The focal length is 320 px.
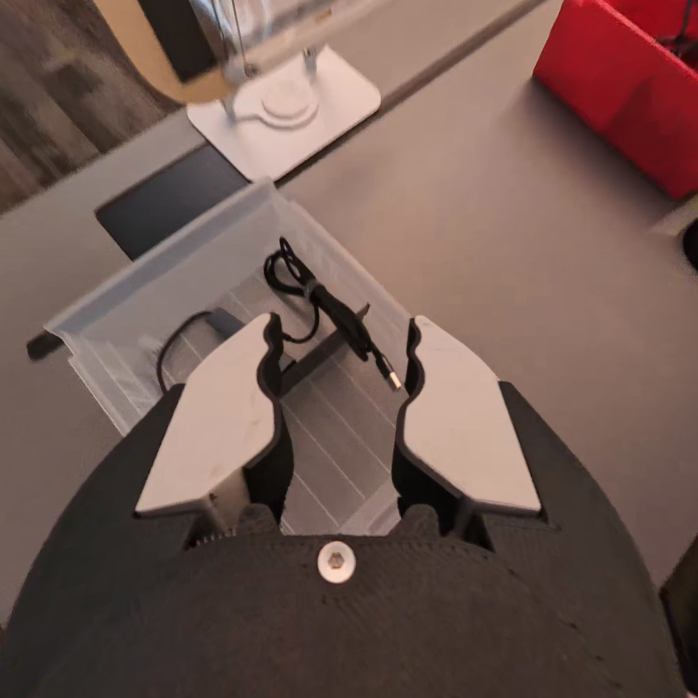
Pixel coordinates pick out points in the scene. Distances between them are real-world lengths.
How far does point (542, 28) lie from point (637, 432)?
23.44 inches

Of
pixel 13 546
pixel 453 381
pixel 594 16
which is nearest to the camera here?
pixel 453 381

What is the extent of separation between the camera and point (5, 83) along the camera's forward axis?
1.280 m

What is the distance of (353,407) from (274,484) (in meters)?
0.264

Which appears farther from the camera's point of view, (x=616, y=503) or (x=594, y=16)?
(x=594, y=16)

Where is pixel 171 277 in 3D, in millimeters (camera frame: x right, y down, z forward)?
(-158, -65, 283)

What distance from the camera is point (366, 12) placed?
0.937 feet

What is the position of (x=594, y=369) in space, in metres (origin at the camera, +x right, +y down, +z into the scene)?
(0.274, 0.021, 0.358)

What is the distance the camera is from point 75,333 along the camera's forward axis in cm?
25.2

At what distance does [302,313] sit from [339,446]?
0.147 meters

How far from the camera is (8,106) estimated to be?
49.36 inches

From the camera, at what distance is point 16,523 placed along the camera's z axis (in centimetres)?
29.5

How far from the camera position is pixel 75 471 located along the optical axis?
0.307 metres

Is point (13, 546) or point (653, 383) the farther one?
point (653, 383)

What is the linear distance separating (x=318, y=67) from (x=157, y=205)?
0.297 meters

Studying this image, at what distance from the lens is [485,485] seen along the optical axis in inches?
2.58

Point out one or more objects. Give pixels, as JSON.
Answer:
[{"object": "clear tray", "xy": [163, 271]}]

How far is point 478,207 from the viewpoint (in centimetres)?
39.9
